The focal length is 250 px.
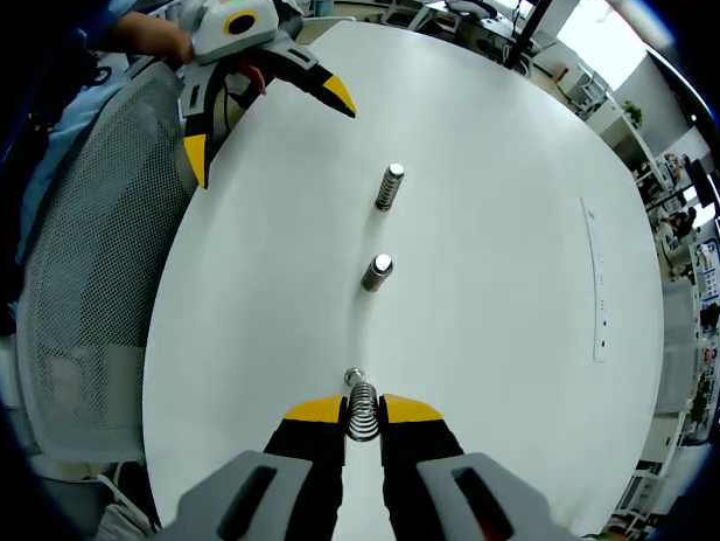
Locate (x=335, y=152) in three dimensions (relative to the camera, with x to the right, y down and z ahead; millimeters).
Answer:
(-28, -133, 255)

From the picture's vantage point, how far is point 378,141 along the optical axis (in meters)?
0.27

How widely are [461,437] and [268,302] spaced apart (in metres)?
0.23

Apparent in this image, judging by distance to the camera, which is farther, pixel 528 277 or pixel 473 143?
pixel 473 143

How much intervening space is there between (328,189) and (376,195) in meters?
0.05

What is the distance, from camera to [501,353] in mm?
213

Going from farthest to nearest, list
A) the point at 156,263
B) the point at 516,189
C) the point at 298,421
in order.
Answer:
1. the point at 516,189
2. the point at 156,263
3. the point at 298,421

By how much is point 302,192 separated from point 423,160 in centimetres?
14.4

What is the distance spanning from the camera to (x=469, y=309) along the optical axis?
222mm

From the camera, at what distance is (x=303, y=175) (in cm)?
24.2

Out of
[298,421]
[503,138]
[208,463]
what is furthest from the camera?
[503,138]

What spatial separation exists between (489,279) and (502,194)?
123 mm

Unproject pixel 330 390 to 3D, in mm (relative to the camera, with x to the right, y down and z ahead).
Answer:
(-25, 101, 189)

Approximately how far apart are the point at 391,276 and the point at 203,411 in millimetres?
222

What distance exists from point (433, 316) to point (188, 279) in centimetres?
23.9

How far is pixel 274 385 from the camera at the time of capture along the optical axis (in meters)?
0.18

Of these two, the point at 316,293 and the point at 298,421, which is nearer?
the point at 298,421

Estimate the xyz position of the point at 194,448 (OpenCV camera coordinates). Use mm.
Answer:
(-167, 173, 153)

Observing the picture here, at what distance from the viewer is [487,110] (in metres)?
0.32

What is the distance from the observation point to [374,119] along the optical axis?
0.28m

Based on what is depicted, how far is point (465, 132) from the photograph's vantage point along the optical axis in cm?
29.3

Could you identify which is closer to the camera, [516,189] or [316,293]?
[316,293]

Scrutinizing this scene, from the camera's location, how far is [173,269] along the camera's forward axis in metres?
0.20
